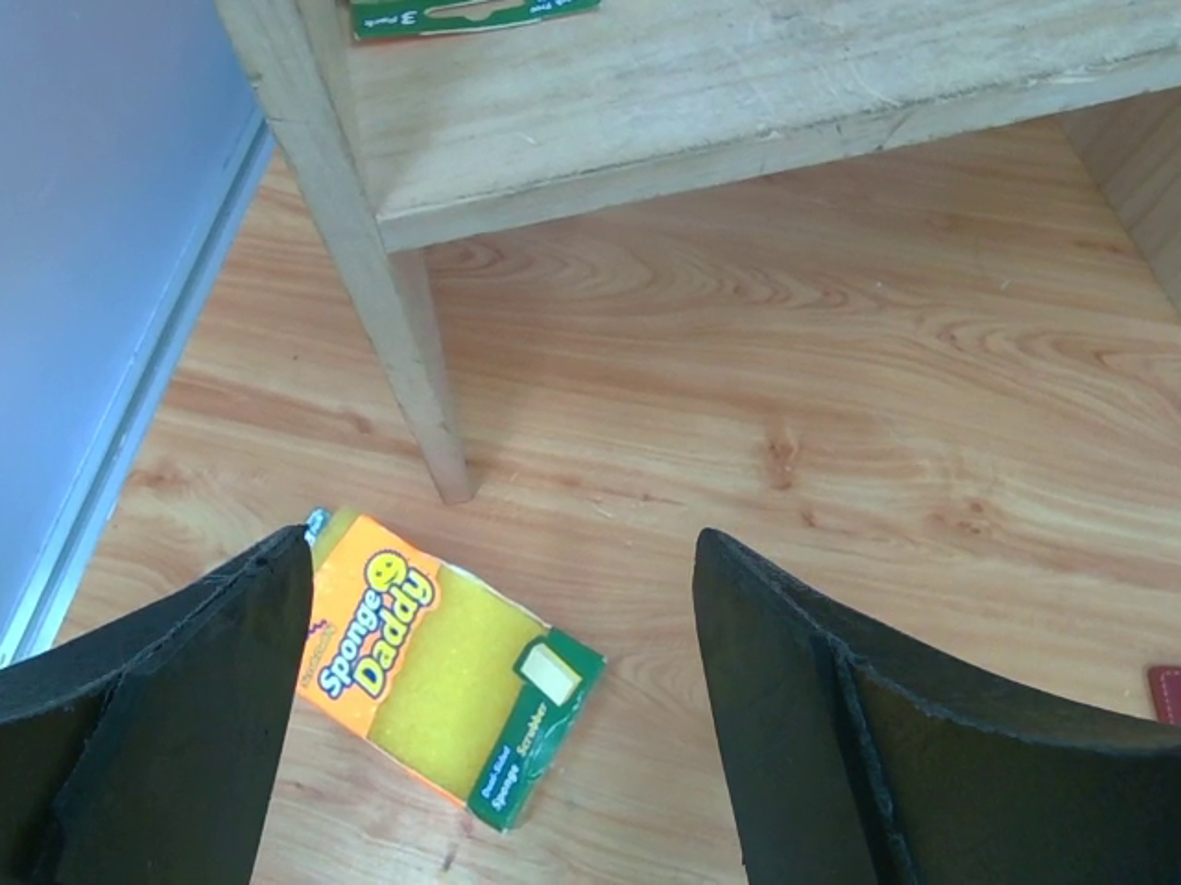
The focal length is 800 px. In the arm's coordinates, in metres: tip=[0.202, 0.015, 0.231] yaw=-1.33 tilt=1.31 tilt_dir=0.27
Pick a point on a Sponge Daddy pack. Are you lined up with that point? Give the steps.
Sponge Daddy pack: pixel (443, 673)
Going straight down, the gripper lands at: (542, 671)
Error right in the image ≈ -0.036 m
Error up in the image ≈ 0.000 m
Image right, in the arm's axes = (cos(yaw), sin(yaw)) = (cos(-1.33), sin(-1.33)) = (0.238, -0.971)
Image up, in the arm's axes = (-sin(yaw), cos(yaw)) = (0.971, 0.238)
Move = error right × image right + error up × image up = -0.036 × (0.238, -0.971) + 0.000 × (0.971, 0.238) = (-0.009, 0.035) m
New position = tip + move = (0.202, 0.015) + (-0.009, 0.035) = (0.193, 0.050) m
Length of the move = √((-0.009)² + 0.035²) = 0.036 m
Lined up (within 0.02 m)? 0.036 ≥ 0.02, so no
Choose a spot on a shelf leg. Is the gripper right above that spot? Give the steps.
Shelf leg: pixel (1176, 148)
Going straight down, the gripper lands at: (542, 671)
Error right in the image ≈ 0.311 m
Error up in the image ≈ 0.251 m
Image right, in the arm's axes = (cos(yaw), sin(yaw)) = (cos(-1.33), sin(-1.33)) = (0.238, -0.971)
Image up, in the arm's axes = (-sin(yaw), cos(yaw)) = (0.971, 0.238)
Move = error right × image right + error up × image up = 0.311 × (0.238, -0.971) + 0.251 × (0.971, 0.238) = (0.318, -0.242) m
New position = tip + move = (0.202, 0.015) + (0.318, -0.242) = (0.520, -0.227) m
Length of the move = √(0.318² + (-0.242)²) = 0.400 m
Lined up (within 0.02 m)? 0.400 ≥ 0.02, so no
